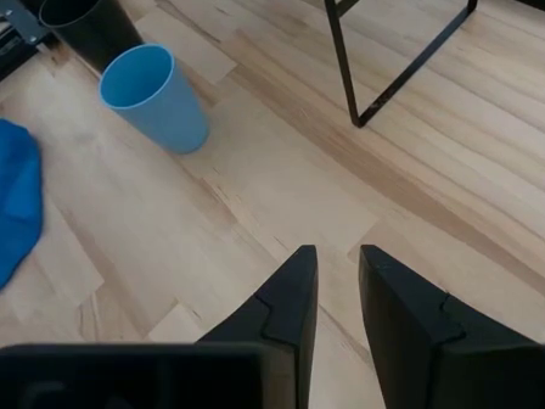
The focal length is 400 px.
The jaws are nearer to one of the black frame bar at (340, 7) and the light-blue cup, namely the black frame bar.
